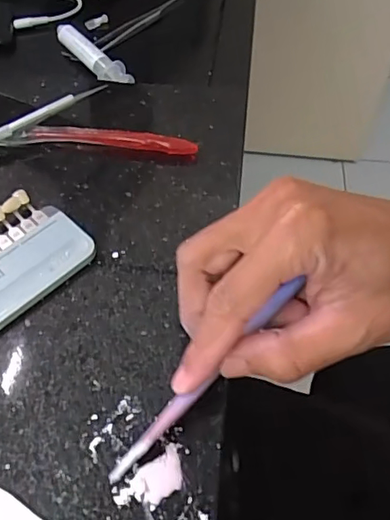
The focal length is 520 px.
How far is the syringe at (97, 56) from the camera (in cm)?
44.7
